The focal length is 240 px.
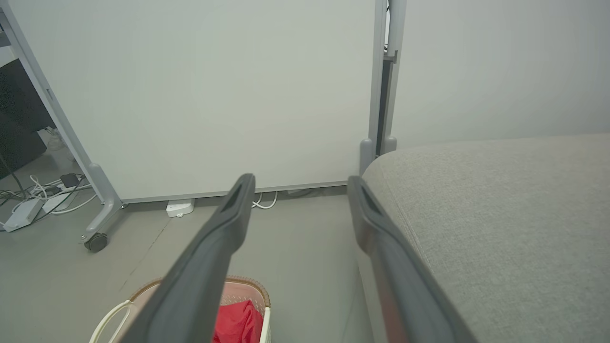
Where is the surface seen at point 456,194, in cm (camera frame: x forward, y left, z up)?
(32.3, -21.6, -3.6)

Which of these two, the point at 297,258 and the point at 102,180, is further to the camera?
the point at 102,180

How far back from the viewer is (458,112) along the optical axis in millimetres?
734

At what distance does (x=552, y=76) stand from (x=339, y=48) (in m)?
0.669

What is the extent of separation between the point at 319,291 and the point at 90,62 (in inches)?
35.09

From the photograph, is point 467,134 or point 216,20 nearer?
point 216,20

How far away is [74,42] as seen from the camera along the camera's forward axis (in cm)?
60.1

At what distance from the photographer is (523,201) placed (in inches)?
11.25

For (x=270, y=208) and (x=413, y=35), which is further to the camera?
(x=270, y=208)

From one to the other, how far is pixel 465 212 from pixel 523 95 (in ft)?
2.292

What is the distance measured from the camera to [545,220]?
0.255m

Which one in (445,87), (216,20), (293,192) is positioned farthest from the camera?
(293,192)

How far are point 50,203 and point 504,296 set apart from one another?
1.565 meters

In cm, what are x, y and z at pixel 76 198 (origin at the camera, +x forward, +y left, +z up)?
(105.6, 107.0, -14.2)

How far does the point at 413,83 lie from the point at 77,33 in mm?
948

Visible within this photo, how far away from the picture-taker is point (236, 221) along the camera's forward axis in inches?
3.19

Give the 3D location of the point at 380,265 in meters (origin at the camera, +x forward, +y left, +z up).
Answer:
(0.070, -0.023, -0.029)

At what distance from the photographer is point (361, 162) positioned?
82.4 cm

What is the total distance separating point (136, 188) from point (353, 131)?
816 mm

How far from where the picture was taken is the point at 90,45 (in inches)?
23.87

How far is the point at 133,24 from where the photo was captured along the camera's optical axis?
0.586 m

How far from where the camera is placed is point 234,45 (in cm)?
62.1

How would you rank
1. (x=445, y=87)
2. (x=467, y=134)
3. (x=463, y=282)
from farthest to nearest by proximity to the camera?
1. (x=467, y=134)
2. (x=445, y=87)
3. (x=463, y=282)
